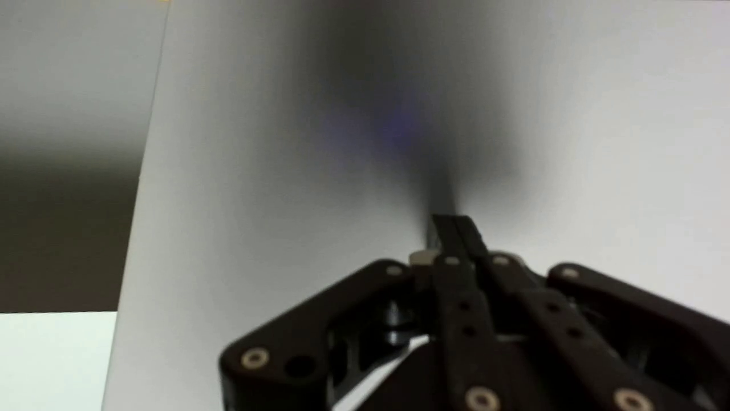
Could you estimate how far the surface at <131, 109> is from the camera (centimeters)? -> 85.8cm
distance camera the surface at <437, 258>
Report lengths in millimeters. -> 132mm
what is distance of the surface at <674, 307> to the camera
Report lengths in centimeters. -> 10.5cm
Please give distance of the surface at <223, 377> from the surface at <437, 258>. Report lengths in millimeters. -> 72mm
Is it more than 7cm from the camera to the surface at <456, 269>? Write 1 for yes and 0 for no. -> 1
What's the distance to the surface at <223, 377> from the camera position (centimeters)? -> 8.5cm
